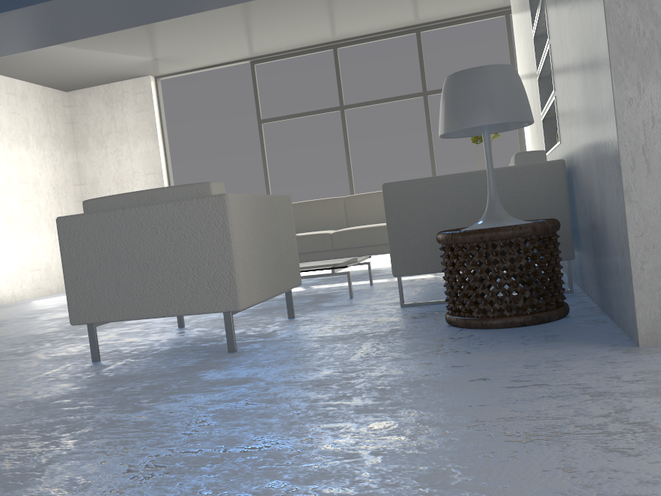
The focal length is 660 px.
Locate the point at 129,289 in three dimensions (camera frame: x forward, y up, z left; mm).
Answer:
(2551, -161, 778)

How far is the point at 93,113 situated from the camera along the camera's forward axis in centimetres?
832

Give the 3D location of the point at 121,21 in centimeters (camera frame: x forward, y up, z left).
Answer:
(81, 28, 26)

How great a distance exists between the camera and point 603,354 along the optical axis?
181cm

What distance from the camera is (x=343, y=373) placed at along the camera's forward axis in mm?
1931

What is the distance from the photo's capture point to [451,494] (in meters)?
1.03

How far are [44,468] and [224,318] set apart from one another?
1.15 meters

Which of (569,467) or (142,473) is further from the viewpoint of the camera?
(142,473)

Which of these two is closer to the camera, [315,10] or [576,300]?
[576,300]

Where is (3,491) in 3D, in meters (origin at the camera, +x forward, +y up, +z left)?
(1.27, -0.47, 0.63)

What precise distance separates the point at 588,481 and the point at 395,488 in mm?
295

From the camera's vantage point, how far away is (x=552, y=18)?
3.01 metres

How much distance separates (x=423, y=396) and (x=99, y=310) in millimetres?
1511

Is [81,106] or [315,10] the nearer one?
[315,10]

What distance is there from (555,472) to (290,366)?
3.75ft

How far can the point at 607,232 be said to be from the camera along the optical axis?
7.07 feet

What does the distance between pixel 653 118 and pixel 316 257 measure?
3.64m

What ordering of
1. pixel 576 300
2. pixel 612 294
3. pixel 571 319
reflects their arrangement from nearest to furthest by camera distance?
pixel 612 294 < pixel 571 319 < pixel 576 300

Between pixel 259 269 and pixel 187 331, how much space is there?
2.44 ft

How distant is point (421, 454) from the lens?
1.22m

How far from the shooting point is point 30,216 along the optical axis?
747 cm

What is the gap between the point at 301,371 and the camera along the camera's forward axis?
6.64 ft

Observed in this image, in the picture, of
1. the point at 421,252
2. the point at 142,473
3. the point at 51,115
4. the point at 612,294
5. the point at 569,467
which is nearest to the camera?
the point at 569,467
